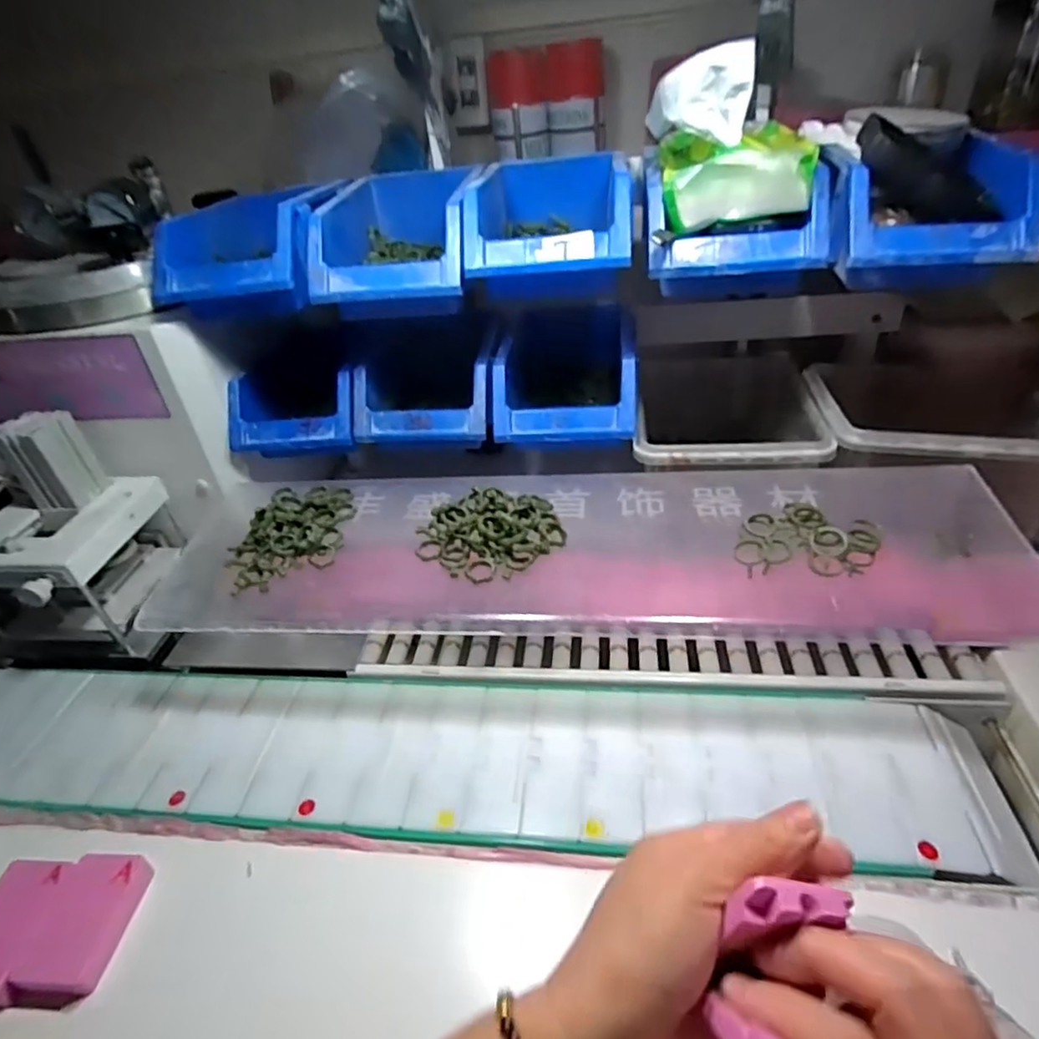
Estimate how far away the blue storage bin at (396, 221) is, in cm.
53.9
